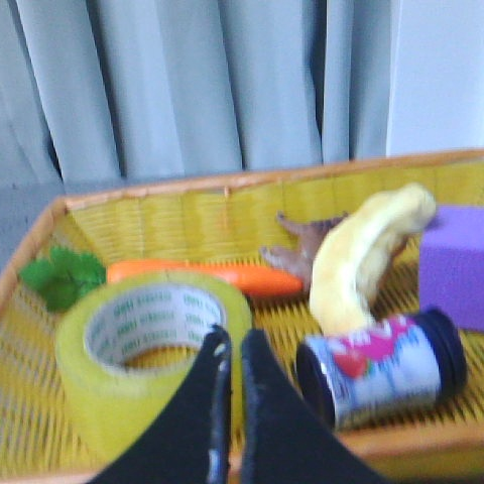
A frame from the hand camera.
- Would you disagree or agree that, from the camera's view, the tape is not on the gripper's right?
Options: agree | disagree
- agree
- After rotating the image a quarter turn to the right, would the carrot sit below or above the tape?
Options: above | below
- below
